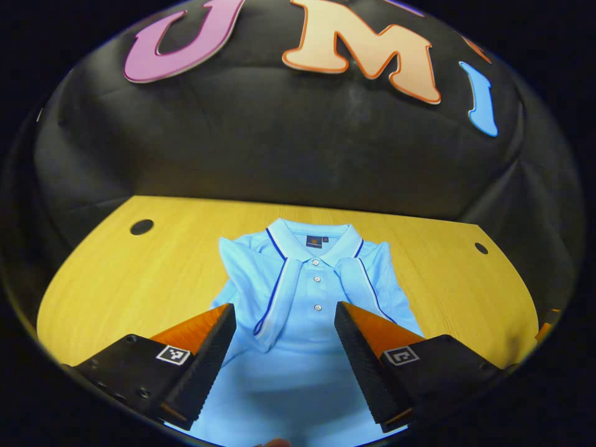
Q: Now find how far the point at column 227, row 367 is from the blue polo shirt located at column 301, row 347. A rough figure will do.
A: 8 cm
Q: Measure the point at column 400, row 154 to the point at column 212, row 352, straight line. A rough figure will do.
A: 44 cm
Q: Are the camera and the point at column 212, row 352 separated by more than 6 cm? (Y/N)
A: Y
Q: Tell me the distance from the viewpoint to the blue polo shirt located at column 301, row 347. A rough figure will do.
A: 17 cm
Q: What's the depth of the point at column 227, row 367 in this frame? A rough figure will do.
A: 14 cm
Q: Is the point at column 135, row 295 in excess of 10 cm from the lens? (Y/N)
A: Y
Q: Range to the point at column 424, row 334? A rough figure will do.
A: 19 cm
